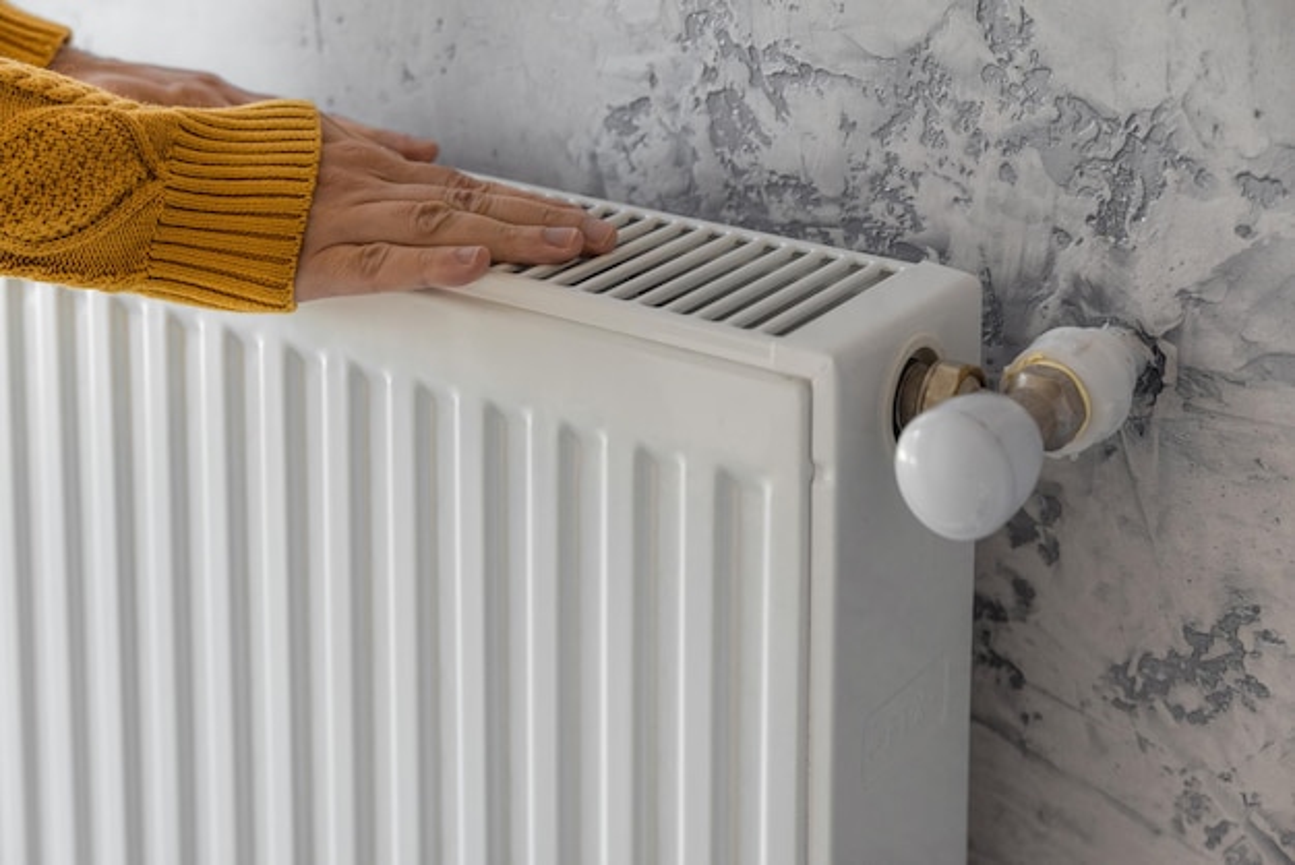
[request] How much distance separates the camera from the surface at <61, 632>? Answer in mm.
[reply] About 1331 mm.
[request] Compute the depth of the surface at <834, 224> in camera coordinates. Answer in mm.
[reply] About 1220 mm.
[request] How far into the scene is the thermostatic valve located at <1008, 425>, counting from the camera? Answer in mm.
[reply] About 998 mm.
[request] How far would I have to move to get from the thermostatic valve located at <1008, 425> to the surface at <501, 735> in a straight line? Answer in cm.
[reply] About 30.2 cm.
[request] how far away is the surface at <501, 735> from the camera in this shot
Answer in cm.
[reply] About 118.5 cm.
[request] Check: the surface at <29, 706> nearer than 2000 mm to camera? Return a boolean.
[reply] True
